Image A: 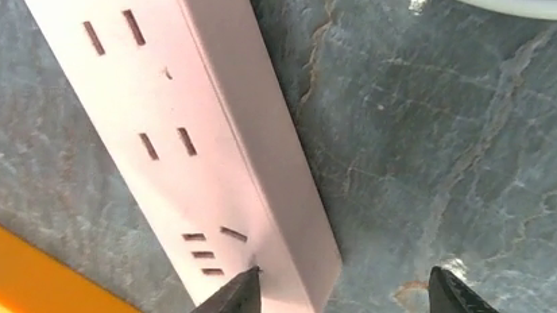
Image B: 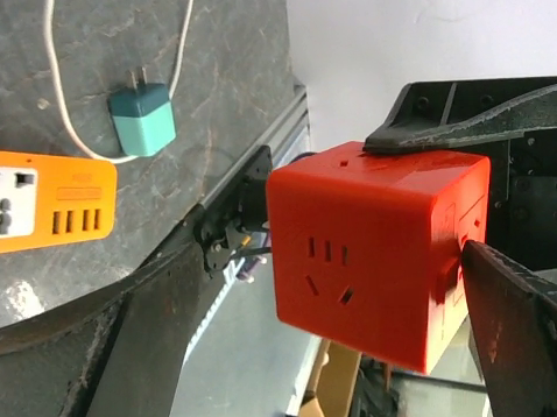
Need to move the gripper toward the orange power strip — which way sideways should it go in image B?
left

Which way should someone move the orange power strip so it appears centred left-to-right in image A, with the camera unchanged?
right

